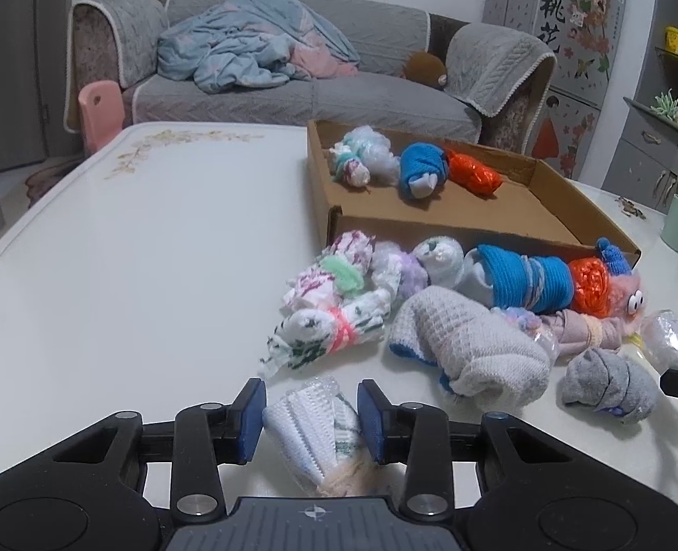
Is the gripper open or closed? The gripper is open, with its two jaws spread apart.
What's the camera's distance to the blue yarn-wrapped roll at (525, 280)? Around 25cm.
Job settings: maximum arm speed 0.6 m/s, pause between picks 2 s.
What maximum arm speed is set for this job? The maximum arm speed is set to 0.6 m/s.
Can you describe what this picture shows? A gripper reaches over a white table towards a bundle of white ribbed fabric, with more wrapped bundles in and around a cardboard box and a grey sofa in the background.
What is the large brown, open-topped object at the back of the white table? It is a shallow cardboard box.
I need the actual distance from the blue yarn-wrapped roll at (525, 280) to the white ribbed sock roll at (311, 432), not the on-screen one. Around 20cm.
